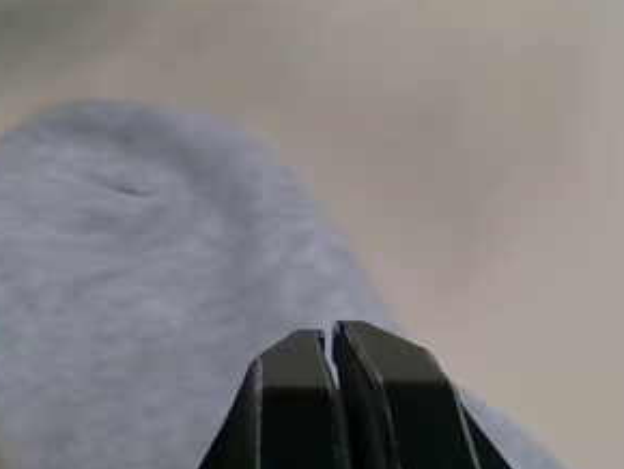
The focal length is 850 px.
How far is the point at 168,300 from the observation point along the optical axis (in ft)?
0.56

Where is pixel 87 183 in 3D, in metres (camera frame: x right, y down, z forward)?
(-0.054, -0.012, 0.202)

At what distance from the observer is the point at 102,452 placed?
0.484ft

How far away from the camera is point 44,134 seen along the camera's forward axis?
0.22 metres

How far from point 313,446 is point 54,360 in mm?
105

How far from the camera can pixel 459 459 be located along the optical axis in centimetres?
6.9

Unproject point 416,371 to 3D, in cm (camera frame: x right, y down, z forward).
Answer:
(1.0, 1.3, 7.9)

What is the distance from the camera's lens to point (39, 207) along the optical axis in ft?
0.64

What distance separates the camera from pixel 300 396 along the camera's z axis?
2.98 inches

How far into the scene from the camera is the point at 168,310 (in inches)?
6.63

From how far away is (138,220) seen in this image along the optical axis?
19.1cm

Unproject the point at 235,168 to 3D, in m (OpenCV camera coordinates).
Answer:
(-0.018, -0.015, 0.199)

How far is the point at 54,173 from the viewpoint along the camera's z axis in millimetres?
205
